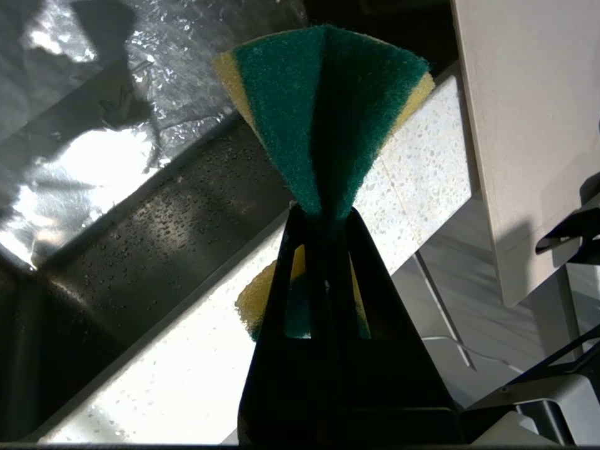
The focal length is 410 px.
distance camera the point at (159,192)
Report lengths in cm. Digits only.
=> 40.6
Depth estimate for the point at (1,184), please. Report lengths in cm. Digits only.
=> 34.9
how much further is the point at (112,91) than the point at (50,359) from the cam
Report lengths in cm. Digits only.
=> 10.3
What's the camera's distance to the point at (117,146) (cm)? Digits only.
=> 38.8
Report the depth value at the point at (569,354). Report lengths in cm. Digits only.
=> 47.6
